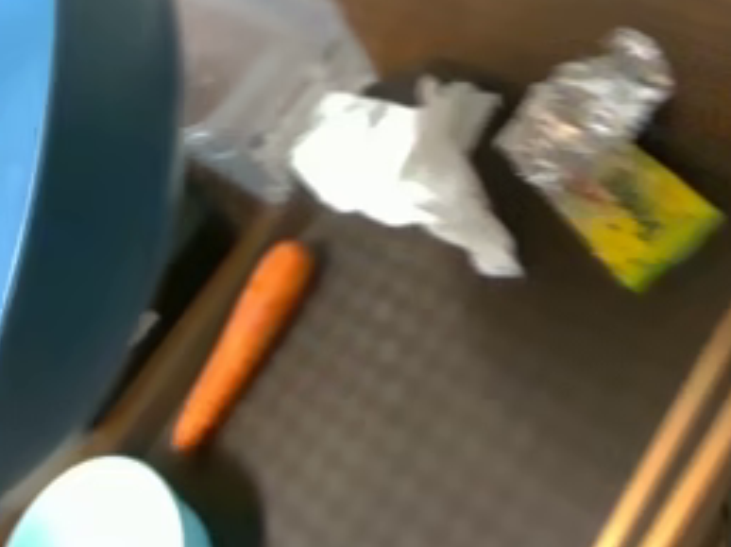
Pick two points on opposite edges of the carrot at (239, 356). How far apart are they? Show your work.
True size ≈ 13.0 cm
Endpoints: (191, 451), (298, 242)
Apparent size = √((298 − 191)² + (451 − 242)²) = 235 px
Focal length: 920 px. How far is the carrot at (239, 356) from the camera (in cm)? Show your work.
Distance = focal length × true size ÷ apparent size = 920 × 13.0 ÷ 235 = 50.9 cm
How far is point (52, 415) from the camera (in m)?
0.17
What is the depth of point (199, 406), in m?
0.51
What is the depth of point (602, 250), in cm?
46.0
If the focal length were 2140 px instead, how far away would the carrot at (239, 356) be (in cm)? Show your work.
Distance = focal length × true size ÷ apparent size = 2140 × 13.0 ÷ 235 = 118.4 cm
